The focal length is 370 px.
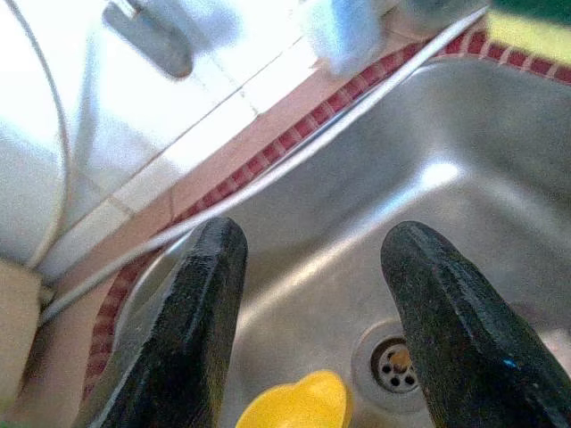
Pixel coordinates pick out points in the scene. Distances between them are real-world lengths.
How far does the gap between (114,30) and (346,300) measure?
31.7cm

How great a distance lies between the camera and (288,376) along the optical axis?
1.230 ft

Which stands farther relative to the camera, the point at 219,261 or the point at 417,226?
the point at 417,226

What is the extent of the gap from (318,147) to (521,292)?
8.35 inches

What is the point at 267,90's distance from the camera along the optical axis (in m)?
0.377

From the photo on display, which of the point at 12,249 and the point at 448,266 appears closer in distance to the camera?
the point at 448,266

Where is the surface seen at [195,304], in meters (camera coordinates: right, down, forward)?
(-0.016, 0.016, 0.063)

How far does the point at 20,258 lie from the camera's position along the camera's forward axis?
15.68 inches

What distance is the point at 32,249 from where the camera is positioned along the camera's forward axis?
397 millimetres

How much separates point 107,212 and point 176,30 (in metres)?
0.209

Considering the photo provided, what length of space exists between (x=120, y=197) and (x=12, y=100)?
5.12 inches

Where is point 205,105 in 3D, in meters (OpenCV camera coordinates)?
(-0.084, -0.109, 0.369)

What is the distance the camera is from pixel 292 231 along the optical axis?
15.21 inches

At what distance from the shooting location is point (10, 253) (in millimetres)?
391

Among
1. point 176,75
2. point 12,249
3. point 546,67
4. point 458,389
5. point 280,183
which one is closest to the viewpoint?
point 458,389

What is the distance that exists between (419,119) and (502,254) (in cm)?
14.4

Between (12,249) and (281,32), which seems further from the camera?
(12,249)

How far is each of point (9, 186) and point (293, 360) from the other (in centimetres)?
33.6

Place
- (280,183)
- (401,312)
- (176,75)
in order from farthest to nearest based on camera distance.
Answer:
(280,183)
(176,75)
(401,312)

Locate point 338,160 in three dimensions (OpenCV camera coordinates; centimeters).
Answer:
(4.8, -4.9, 34.5)

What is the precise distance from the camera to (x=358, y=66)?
0.326 meters

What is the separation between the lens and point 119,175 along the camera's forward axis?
38.4 cm

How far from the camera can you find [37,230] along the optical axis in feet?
1.268
